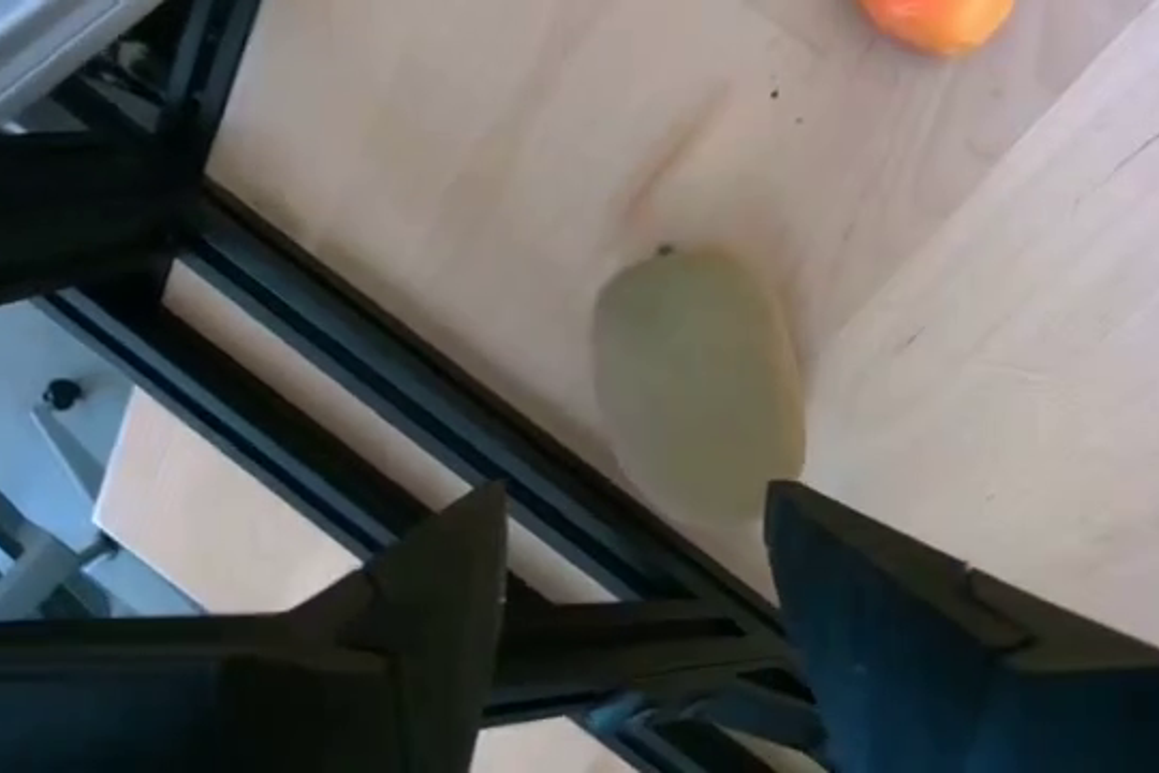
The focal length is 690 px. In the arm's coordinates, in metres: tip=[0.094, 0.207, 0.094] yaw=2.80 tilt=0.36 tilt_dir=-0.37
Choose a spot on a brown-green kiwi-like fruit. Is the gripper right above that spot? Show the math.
Brown-green kiwi-like fruit: at (698, 387)
Where the gripper would land: (696, 397)
Error right in the image ≈ 0.000 m
Error up in the image ≈ 0.002 m
Image right, in the arm's axes = (cos(yaw), sin(yaw)) = (cos(2.80), sin(2.80)) = (-0.942, 0.335)
Image up, in the arm's axes = (-sin(yaw), cos(yaw)) = (-0.335, -0.942)
Move = error right * image right + error up * image up = 0.000 * (-0.942, 0.335) + 0.002 * (-0.335, -0.942) = (-0.001, -0.002) m
Target = tip + move = (0.094, 0.207) + (-0.001, -0.002) = (0.093, 0.205) m
Length of the move = sqrt((-0.001)^2 + (-0.002)^2) = 0.002 m
Lined up (within 0.02 m)? 0.002 < 0.02, so yes
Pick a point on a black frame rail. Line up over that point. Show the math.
Black frame rail: at (415, 430)
Where the gripper would land: (696, 397)
Error right in the image ≈ -0.089 m
Error up in the image ≈ -0.031 m
Image right, in the arm's axes = (cos(yaw), sin(yaw)) = (cos(2.80), sin(2.80)) = (-0.942, 0.335)
Image up, in the arm's axes = (-sin(yaw), cos(yaw)) = (-0.335, -0.942)
Move = error right * image right + error up * image up = -0.089 * (-0.942, 0.335) + (-0.031) * (-0.335, -0.942) = (0.094, -0.001) m
Target = tip + move = (0.094, 0.207) + (0.094, -0.001) = (0.188, 0.206) m
Length of the move = sqrt(0.094^2 + (-0.001)^2) = 0.094 m
Lined up already (within 0.02 m)? 0.094 >= 0.02, so no
